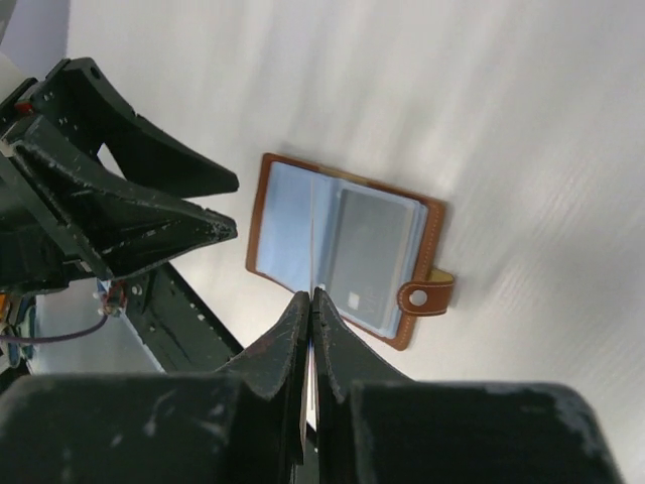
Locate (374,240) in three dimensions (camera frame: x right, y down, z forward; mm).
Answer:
(35, -3, 265)

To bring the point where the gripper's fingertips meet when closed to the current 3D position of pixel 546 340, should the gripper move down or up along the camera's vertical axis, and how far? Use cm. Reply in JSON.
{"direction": "down", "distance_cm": 3.1}

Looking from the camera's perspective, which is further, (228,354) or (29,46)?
(29,46)

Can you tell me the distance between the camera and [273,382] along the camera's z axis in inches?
2.70

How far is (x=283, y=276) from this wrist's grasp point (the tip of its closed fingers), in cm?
17.7

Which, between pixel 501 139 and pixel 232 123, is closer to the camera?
pixel 501 139

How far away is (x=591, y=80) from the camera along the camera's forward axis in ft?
0.616

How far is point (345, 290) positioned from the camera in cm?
28.6

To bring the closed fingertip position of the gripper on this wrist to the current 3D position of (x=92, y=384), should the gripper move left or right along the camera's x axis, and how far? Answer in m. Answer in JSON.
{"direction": "left", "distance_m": 0.016}

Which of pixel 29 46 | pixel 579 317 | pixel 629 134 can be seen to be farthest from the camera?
pixel 29 46

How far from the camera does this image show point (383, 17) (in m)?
0.253

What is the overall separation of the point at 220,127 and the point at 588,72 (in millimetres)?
292

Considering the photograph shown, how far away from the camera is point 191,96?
39.5 centimetres

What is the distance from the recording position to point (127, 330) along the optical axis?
1.801 ft

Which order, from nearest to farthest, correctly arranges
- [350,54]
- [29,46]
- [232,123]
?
[350,54] < [232,123] < [29,46]

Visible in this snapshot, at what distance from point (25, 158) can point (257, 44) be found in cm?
21.1

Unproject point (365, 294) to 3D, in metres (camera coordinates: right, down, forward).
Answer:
(0.030, 0.034, 0.275)

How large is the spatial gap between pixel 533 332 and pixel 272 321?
0.213m

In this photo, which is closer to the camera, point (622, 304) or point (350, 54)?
point (622, 304)

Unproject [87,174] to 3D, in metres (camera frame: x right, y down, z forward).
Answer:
(-0.119, -0.036, 0.198)

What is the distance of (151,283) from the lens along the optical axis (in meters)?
0.483

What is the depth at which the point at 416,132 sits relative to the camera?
0.811 feet

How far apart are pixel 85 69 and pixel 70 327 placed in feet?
2.085

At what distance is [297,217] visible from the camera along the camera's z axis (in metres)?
0.307

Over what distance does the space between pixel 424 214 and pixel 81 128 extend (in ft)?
0.707

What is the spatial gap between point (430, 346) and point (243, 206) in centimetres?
20.4

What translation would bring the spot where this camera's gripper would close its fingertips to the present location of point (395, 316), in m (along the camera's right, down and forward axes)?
(0.052, 0.027, 0.112)
